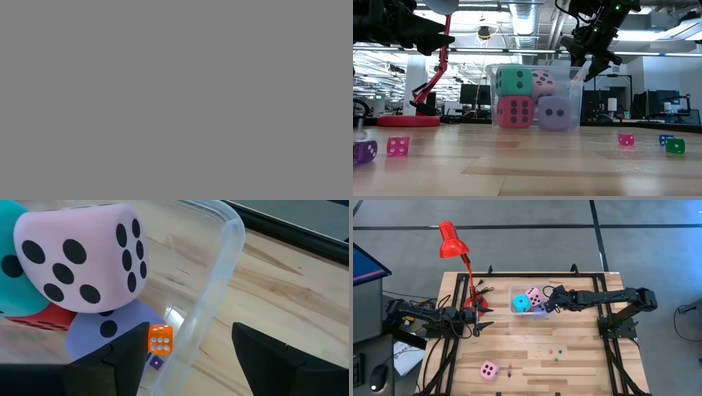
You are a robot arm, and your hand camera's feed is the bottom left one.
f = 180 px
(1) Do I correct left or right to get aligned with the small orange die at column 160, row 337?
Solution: Left, that's it.
